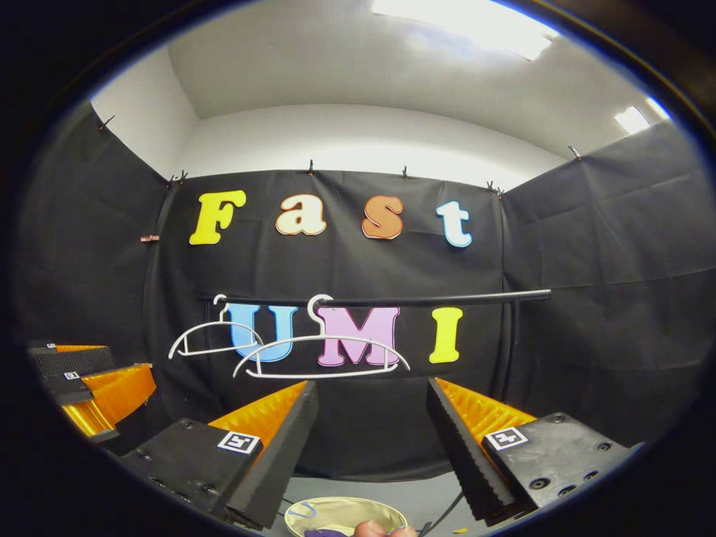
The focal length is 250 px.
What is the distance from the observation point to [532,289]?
0.978 metres

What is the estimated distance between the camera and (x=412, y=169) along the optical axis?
1260 mm

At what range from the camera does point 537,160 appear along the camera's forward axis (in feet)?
5.941

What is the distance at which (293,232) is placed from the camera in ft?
3.436

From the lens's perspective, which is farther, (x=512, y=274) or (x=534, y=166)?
(x=534, y=166)

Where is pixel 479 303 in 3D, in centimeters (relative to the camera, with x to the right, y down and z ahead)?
(20.0, 6.4, 35.2)

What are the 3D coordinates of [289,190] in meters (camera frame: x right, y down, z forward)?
(-0.339, -0.437, 1.090)

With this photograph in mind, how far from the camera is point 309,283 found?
101.6cm

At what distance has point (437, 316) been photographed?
1.064 metres

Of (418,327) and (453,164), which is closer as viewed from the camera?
(418,327)

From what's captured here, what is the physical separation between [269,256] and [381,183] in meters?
0.697

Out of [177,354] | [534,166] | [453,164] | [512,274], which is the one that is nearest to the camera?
[177,354]

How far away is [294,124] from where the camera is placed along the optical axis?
4.984 feet

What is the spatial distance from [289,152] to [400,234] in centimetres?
106.1

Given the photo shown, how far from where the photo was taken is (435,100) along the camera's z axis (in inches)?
63.35

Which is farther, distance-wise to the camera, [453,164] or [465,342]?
[453,164]

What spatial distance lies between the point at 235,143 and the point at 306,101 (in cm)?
83.8

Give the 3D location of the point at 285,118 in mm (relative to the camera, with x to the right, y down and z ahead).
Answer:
(-610, -1390, 1529)

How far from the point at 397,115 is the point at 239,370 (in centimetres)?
238.2

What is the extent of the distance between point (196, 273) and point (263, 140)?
3.981 feet

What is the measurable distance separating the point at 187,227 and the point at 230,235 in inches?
10.88

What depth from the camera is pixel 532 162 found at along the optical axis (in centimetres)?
177.5

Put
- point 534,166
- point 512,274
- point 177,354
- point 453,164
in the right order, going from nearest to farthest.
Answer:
point 177,354, point 512,274, point 453,164, point 534,166
